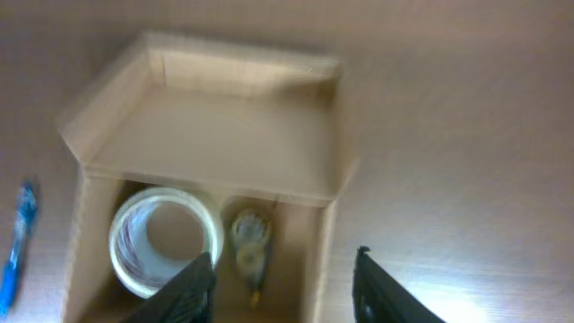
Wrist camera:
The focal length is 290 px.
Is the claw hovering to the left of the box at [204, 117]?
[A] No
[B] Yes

[A]

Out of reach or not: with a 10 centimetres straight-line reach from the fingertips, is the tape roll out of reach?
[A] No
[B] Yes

[B]

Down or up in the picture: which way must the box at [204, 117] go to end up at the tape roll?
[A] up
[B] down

[B]

